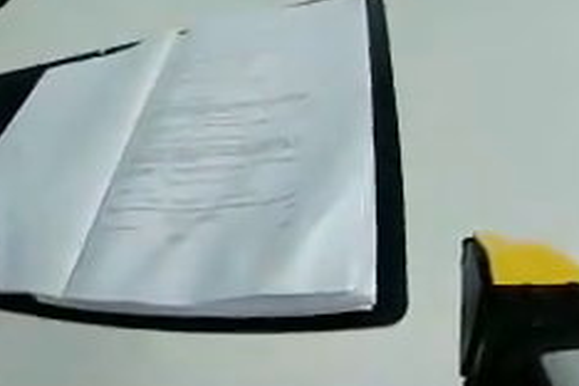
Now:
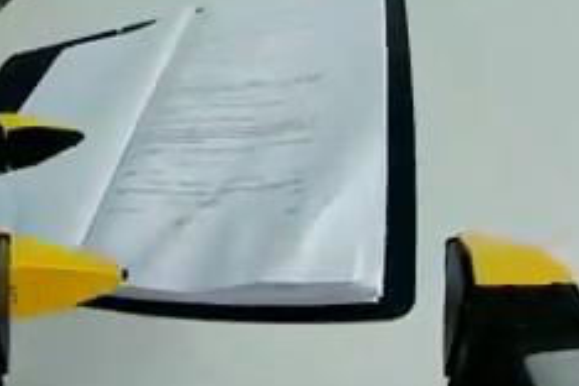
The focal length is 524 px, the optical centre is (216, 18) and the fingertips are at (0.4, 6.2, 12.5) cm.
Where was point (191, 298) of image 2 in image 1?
[189, 311]
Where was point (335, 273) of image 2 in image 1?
[331, 283]
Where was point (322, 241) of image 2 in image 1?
[316, 253]
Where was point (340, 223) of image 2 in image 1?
[332, 236]
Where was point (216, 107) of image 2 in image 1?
[207, 127]
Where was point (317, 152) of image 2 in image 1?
[307, 168]
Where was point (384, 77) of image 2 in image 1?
[369, 96]
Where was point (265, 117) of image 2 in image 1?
[254, 135]
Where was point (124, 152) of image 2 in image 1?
[115, 171]
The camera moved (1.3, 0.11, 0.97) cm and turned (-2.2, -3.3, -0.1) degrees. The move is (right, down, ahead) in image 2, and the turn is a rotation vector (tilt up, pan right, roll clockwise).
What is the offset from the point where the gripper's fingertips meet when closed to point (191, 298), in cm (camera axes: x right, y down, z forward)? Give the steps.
In image 1: (189, 311)
Lens distortion: large, but it has little effect on this depth
Without the rotation = (189, 311) rotated by (2.2, 3.3, 0.1) degrees = (219, 285)
Shift in x = 219 − 191 = 28 px
Pixels from centre = 219 − 216 = 3 px
Depth = (focal length × move right − pixels from centre × move ahead) ÷ shift = (524 × 1.3 − 3 × 0.97) ÷ 28 = (681.2 − 2.91) ÷ 28 = 678.29 ÷ 28 = 24.2 cm
Right of the camera ≈ -1.3 cm
Down from the camera ≈ 14.4 cm
From the fingertips = (right, down, depth) − fingertips = (-1.3, 14.4, 24.2) − (0.4, 6.2, 12.5) = (-1.7, 8.2, 11.7) cm
If I closed now, would that point be between the fingertips? no
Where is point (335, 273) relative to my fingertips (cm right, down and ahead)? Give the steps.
In image 1: (331, 283)
Lens distortion: large, but it has little effect on this depth
Without the rotation = (331, 283) rotated by (2.2, 3.3, 0.1) degrees = (360, 262)
Shift in x = 360 − 335 = 25 px
Pixels from centre = 360 − 216 = 144 px
Depth = (focal length × move right − pixels from centre × move ahead) ÷ shift = (524 × 1.3 − 144 × 0.97) ÷ 25 = (681.2 − 139.68) ÷ 25 = 541.52 ÷ 25 = 21.7 cm
Right of the camera ≈ 5.5 cm
Down from the camera ≈ 11.8 cm
From the fingertips = (right, down, depth) − fingertips = (5.5, 11.8, 21.7) − (0.4, 6.2, 12.5) = (5.1, 5.6, 9.2) cm
If I closed now, would that point be between the fingertips? no
